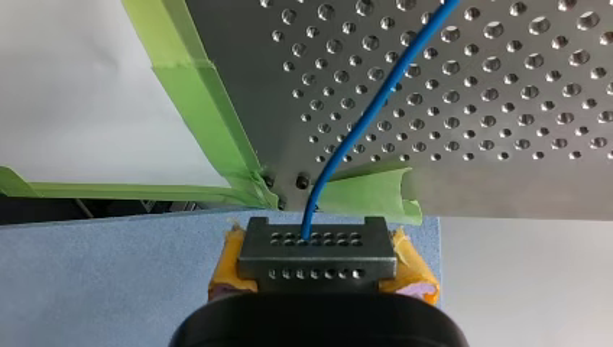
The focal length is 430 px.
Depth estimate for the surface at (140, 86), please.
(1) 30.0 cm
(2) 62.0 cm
(1) 30.0 cm
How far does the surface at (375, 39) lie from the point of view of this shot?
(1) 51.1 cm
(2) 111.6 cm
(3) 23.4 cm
(3) 23.4 cm
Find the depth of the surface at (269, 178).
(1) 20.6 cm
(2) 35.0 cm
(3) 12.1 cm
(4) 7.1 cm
(2) 35.0 cm
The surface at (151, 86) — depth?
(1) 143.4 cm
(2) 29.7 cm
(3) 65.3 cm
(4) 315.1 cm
(2) 29.7 cm
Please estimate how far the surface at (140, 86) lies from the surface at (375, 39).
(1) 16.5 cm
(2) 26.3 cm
(1) 16.5 cm
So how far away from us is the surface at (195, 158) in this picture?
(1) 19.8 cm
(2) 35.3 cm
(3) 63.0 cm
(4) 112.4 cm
(2) 35.3 cm
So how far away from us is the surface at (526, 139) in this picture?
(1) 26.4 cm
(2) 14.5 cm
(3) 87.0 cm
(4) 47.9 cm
(1) 26.4 cm
